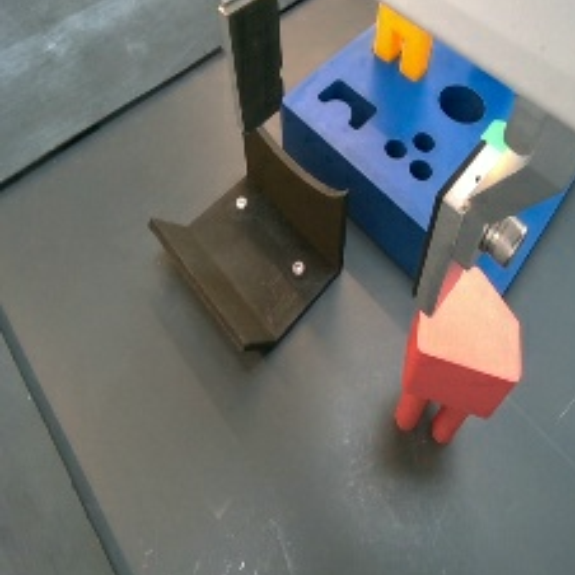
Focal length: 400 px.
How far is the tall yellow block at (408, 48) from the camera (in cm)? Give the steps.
True size ≈ 5.7 cm
Edge pixels: (376, 27), (429, 62)
Size in pixels = √((429 − 376)² + (62 − 27)²) = 64 px
Distance from the camera = focal length × true size / size in pixels = 400 × 5.7 / 64 = 35.6 cm
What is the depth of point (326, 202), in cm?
29.7
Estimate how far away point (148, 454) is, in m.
0.272
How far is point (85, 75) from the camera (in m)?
0.403
